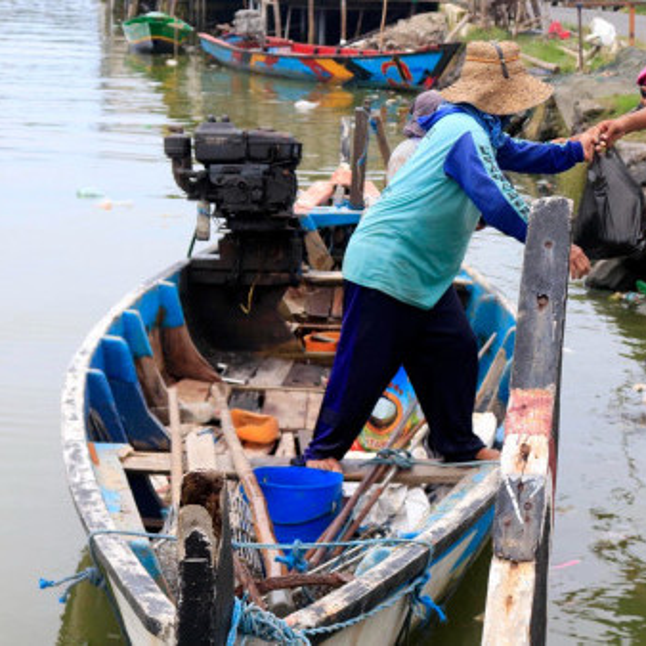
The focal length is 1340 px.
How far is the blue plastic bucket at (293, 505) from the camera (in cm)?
491.0
